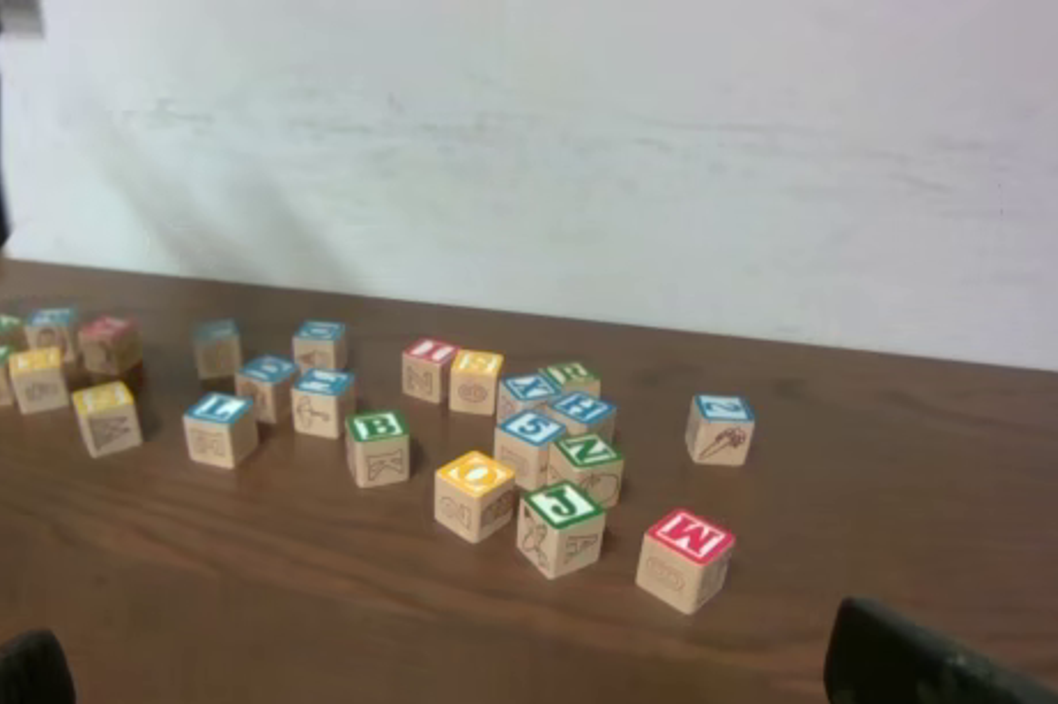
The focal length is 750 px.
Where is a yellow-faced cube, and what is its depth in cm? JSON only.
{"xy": [474, 495], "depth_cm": 36.4}
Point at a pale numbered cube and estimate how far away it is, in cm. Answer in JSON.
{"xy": [721, 415], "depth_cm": 42.8}
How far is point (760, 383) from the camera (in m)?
0.53
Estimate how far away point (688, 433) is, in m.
0.45
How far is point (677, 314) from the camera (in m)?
0.60
